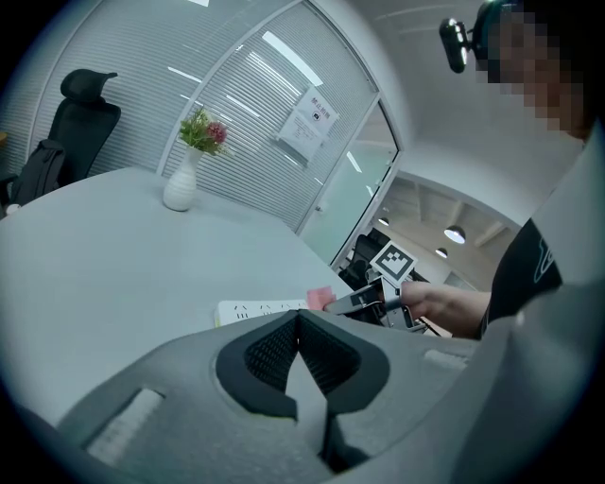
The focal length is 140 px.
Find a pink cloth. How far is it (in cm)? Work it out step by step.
Pixel: (322, 296)
Endpoints: (308, 301), (335, 296)
Apparent span = √((335 - 308)² + (301 - 296)²) = 27 px
Actual span ≈ 5.7 cm
Distance = focal length · actual span / apparent span = 140 · 5.7 / 27 = 29.6 cm
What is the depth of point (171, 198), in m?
0.34
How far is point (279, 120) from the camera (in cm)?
77.3
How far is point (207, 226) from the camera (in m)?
0.41
